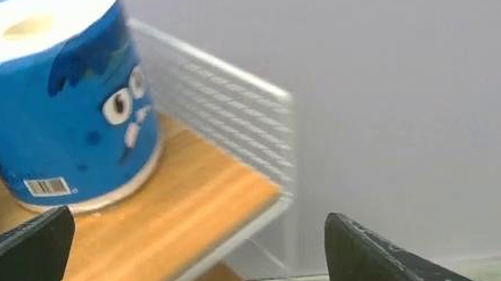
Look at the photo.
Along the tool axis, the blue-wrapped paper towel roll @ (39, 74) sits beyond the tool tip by 9.7 cm.
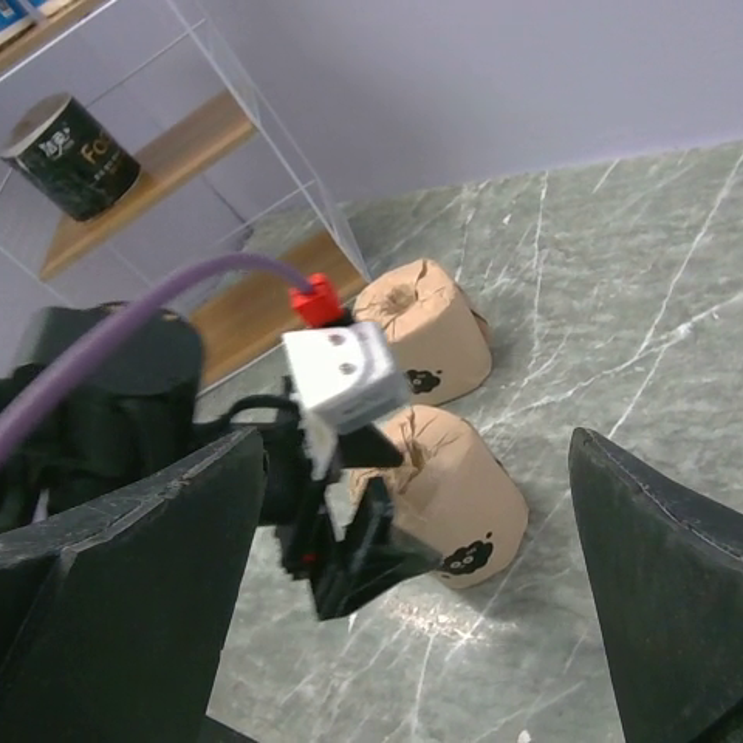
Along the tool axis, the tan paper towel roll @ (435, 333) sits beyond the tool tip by 30.1 cm.
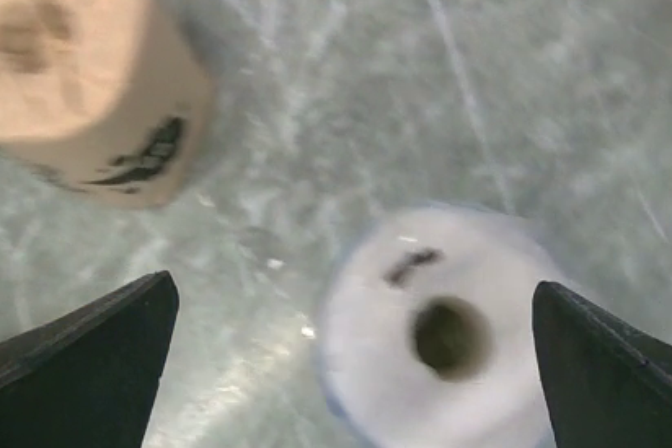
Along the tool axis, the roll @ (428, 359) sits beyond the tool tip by 3.9 cm.
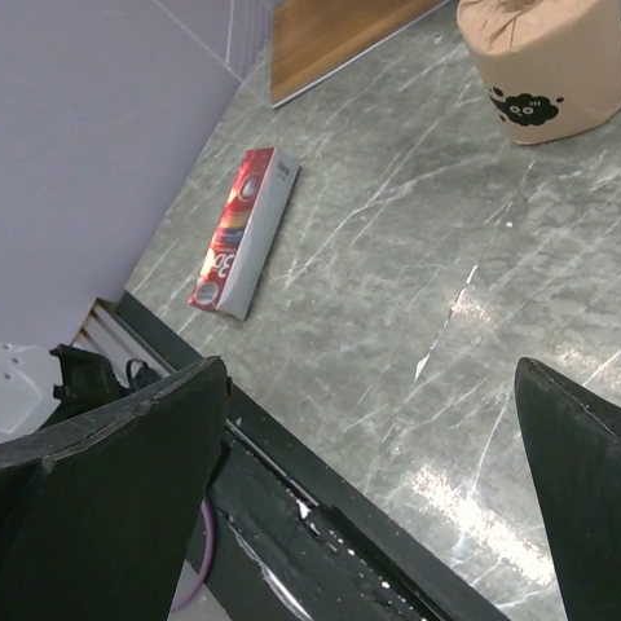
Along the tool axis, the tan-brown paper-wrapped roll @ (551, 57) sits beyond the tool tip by 27.4 cm.
